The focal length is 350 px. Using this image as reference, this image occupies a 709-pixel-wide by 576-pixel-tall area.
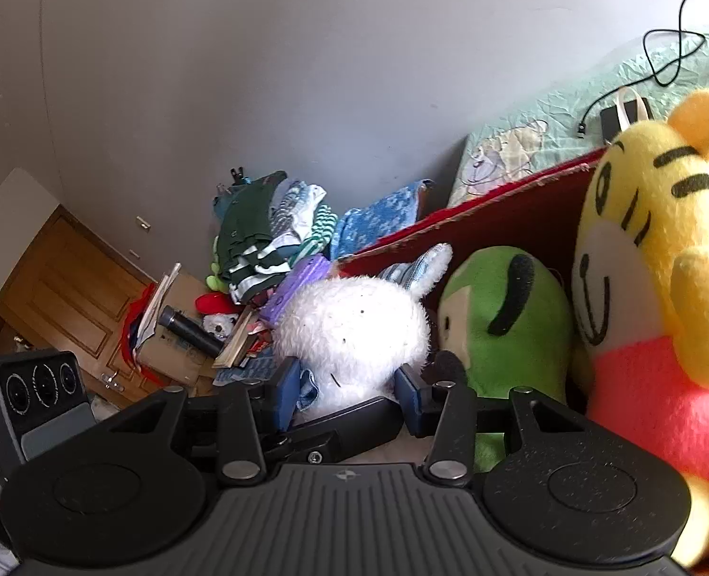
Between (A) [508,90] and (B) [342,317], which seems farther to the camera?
(A) [508,90]

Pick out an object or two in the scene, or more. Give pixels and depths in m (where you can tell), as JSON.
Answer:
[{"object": "green plush", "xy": [502, 313]}, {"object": "box wall", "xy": [488, 199], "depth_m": 0.199}, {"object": "wooden cabinet", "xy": [61, 280], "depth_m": 1.800}, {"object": "bunny", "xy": [350, 333], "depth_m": 0.134}]

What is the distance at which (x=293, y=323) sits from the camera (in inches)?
5.69

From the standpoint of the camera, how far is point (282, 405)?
0.10 metres

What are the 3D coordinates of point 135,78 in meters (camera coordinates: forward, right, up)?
(0.713, -0.603, 0.578)

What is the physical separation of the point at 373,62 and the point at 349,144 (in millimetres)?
210

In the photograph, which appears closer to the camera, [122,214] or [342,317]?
[342,317]

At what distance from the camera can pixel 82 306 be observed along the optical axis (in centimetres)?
187.2

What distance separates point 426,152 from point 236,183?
21.31 inches

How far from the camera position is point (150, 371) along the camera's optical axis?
1.05 m

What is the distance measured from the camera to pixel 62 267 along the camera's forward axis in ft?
5.96

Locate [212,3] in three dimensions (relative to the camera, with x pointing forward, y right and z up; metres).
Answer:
(0.493, -0.280, 0.565)

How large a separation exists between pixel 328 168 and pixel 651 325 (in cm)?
79.6

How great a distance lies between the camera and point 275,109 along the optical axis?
0.70 metres

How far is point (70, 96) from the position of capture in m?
0.84

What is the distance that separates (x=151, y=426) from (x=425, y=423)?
74 millimetres

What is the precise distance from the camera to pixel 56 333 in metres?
1.72

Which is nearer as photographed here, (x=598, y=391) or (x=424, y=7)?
(x=598, y=391)
